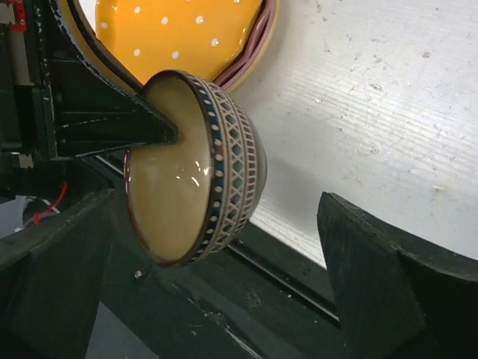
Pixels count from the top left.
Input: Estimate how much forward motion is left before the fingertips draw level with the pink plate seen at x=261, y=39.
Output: Only counting the approach direction, the pink plate seen at x=261, y=39 is forward of the fingertip plane by 215 mm.
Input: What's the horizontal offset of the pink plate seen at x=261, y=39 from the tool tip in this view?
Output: The lateral move that lines the hand up with the pink plate seen at x=261, y=39 is 37 mm right.
